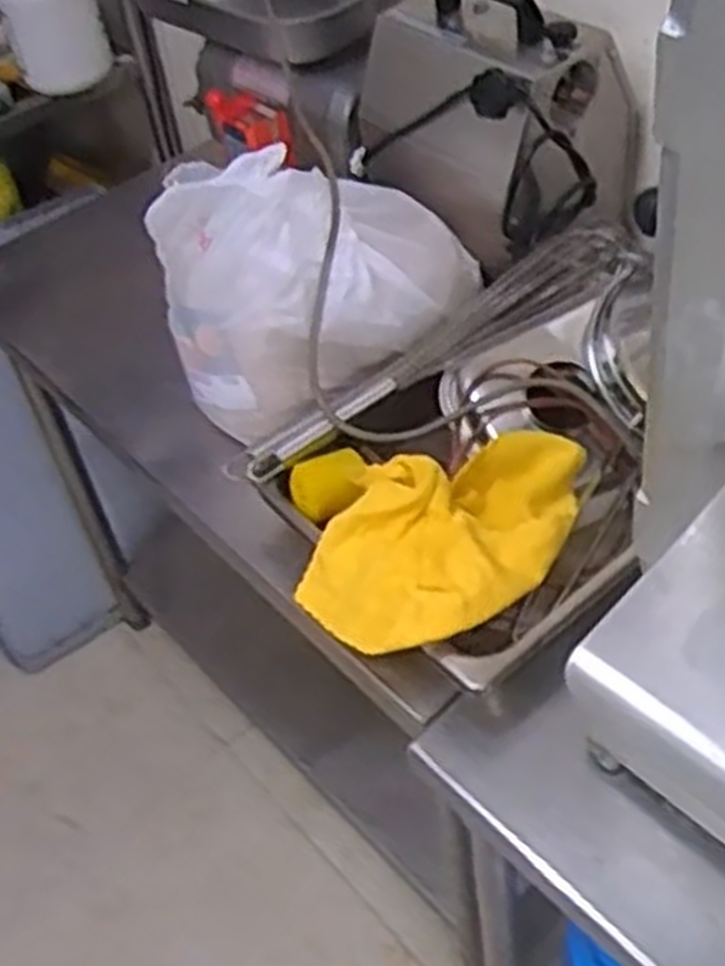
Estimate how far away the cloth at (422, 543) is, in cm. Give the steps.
Edge pixels: (304, 572), (577, 517)
Physical size ≈ 23.9 cm
Apparent size = √((577 − 304)² + (572 − 517)²) = 278 px
Focal length ≈ 1080 px
Depth = focal length × physical size / apparent size = 1080 × 23.9 / 278 = 92.8 cm
